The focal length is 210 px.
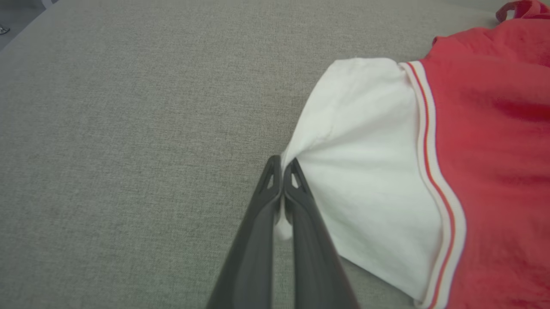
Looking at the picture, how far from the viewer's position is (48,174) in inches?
5.80

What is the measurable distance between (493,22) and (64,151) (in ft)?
1.672

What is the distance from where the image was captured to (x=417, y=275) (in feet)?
0.412

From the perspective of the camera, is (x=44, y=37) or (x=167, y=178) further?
(x=44, y=37)

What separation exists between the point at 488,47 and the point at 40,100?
43.5 centimetres

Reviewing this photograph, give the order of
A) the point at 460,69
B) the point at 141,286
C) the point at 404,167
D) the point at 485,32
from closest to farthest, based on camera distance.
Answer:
1. the point at 141,286
2. the point at 404,167
3. the point at 460,69
4. the point at 485,32

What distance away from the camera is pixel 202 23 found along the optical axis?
0.741 ft

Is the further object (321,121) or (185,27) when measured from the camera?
(185,27)

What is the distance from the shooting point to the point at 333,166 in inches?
5.62

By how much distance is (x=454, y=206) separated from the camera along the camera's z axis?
0.136 metres

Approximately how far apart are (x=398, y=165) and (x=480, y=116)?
0.096m

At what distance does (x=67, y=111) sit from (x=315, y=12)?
0.880 ft

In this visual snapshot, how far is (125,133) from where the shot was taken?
162 mm

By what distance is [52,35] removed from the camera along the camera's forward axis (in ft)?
0.742

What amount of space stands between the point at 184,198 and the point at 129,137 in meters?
0.069

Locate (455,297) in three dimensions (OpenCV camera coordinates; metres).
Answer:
(0.109, 0.090, 0.118)

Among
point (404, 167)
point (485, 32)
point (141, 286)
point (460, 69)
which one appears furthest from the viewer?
point (485, 32)

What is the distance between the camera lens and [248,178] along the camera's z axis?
0.148 metres

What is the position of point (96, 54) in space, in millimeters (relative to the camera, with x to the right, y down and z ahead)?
(-179, -94, 204)

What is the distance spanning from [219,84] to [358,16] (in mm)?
185

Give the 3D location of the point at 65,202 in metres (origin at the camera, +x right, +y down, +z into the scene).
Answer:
(-0.146, 0.038, 0.139)

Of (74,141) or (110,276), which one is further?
(74,141)

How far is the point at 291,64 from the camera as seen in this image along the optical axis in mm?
197
